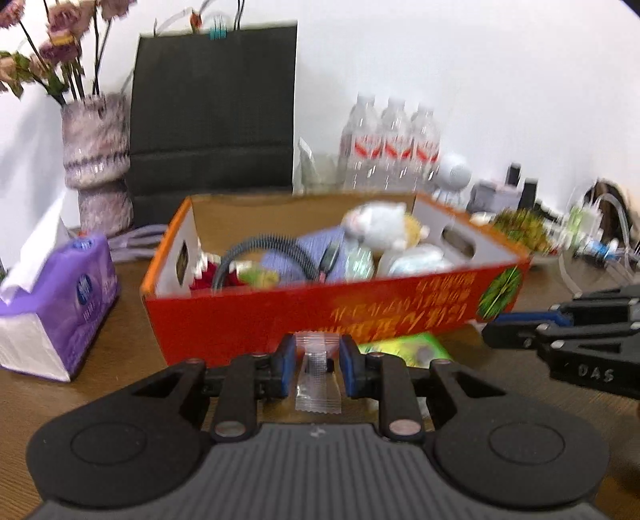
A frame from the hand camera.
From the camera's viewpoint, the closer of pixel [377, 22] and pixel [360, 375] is pixel [360, 375].
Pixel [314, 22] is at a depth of 416 millimetres.
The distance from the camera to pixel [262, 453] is 51 millimetres.
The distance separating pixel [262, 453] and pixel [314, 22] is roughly 612 millimetres.
